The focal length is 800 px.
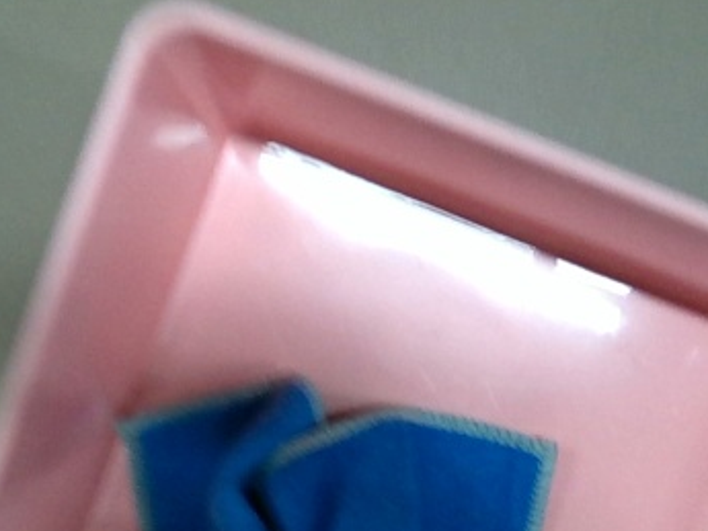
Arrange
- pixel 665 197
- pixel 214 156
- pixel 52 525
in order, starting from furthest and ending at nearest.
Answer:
pixel 214 156 > pixel 52 525 > pixel 665 197

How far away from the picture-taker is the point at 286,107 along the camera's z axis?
24.8 centimetres

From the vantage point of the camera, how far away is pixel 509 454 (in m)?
0.28

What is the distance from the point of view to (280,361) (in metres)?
0.29

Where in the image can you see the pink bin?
(477, 191)

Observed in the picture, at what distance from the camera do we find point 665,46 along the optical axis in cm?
28.9

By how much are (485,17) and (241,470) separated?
17.8 cm

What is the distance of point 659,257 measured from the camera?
0.844 feet

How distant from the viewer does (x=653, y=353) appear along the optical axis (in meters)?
0.29

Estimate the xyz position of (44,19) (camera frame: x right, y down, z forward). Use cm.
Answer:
(-10.9, -8.6, 28.8)

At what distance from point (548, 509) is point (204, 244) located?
0.16m

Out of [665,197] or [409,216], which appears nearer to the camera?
[665,197]

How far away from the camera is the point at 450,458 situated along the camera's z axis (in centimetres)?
26.5

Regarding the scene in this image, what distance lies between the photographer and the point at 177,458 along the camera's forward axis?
0.26 m

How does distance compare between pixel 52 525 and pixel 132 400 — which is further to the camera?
pixel 132 400

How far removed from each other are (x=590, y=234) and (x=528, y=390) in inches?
2.47

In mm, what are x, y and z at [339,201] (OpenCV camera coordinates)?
(-5, -22, 290)

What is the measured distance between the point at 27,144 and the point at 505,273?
178 millimetres
